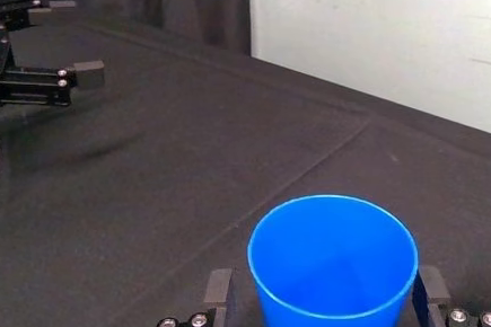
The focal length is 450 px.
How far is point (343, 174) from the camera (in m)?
0.35
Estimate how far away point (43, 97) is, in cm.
28.7
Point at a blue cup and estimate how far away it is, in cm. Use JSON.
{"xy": [333, 286], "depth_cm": 21.7}
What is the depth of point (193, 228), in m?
0.30
